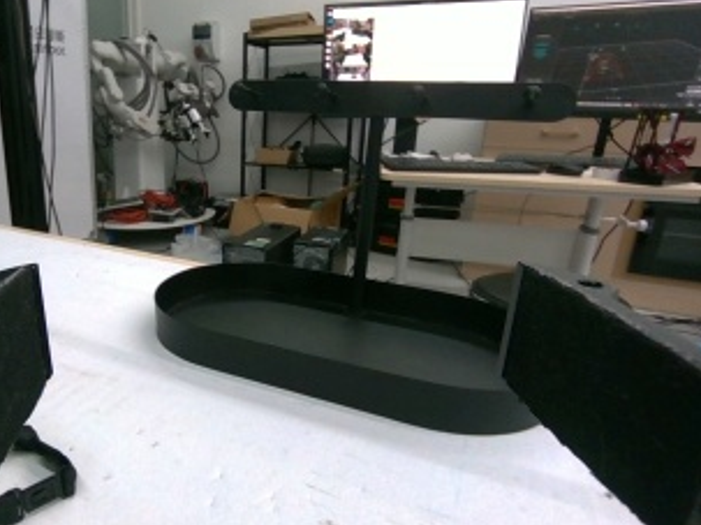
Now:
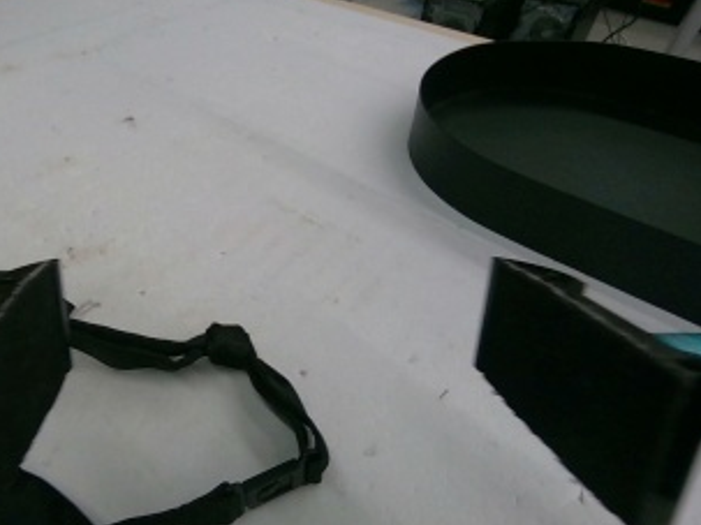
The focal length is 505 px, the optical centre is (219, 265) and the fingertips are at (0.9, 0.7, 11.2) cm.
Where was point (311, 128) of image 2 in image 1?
[95, 324]
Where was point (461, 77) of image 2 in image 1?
[190, 287]
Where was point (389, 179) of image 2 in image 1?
[142, 346]
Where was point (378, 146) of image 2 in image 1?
[139, 331]
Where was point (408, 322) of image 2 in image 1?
[140, 415]
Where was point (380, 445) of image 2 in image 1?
[113, 473]
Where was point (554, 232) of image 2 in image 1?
[228, 358]
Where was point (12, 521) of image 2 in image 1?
out of view
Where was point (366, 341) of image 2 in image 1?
[113, 427]
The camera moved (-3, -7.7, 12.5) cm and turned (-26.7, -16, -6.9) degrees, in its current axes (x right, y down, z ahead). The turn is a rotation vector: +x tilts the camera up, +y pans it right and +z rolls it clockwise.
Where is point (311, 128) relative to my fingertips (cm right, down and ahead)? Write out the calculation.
Same point in image 1: (95, 324)
Lens distortion: small
With the camera's turn undone = (95, 324) rotated by (26.7, 16, 6.9) degrees = (246, 74)
Disparity in x = 246 − 311 = -65 px
Pixels from centre = 246 − 219 = 27 px
Depth = (focal length × move right − pixels from centre × move ahead) / disparity = (505 × (-3) − 27 × 12.5) / (-65) = (-1515 − 337.5) / (-65) = -1852.5 / (-65) = 28.5 cm
Right of the camera = (x − centre x) × depth / focal length = (311 − 219) × 28.5 / 505 = 5.2 cm
Down from the camera = (y − centre y) × depth / focal length = (128 − 265) × 28.5 / 505 = -7.7 cm
From the fingertips = (right, down, depth) − fingertips = (5.2, -7.7, 28.5) − (0.9, 0.7, 11.2) = (4.3, -8.4, 17.3) cm
Between the fingers? no
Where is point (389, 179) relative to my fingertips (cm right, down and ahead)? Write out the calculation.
Same point in image 1: (142, 346)
Lens distortion: small
With the camera's turn undone = (142, 346) rotated by (26.7, 16, 6.9) degrees = (291, 103)
Disparity in x = 291 − 389 = -98 px
Pixels from centre = 291 − 219 = 72 px
Depth = (focal length × move right − pixels from centre × move ahead) / disparity = (505 × (-3) − 72 × 12.5) / (-98) = (-1515 − 900) / (-98) = -2415 / (-98) = 24.6 cm
Right of the camera = (x − centre x) × depth / focal length = (389 − 219) × 24.6 / 505 = 8.3 cm
Down from the camera = (y − centre y) × depth / focal length = (179 − 265) × 24.6 / 505 = -4.2 cm
From the fingertips = (right, down, depth) − fingertips = (8.3, -4.2, 24.6) − (0.9, 0.7, 11.2) = (7.4, -4.9, 13.4) cm
Between the fingers? no
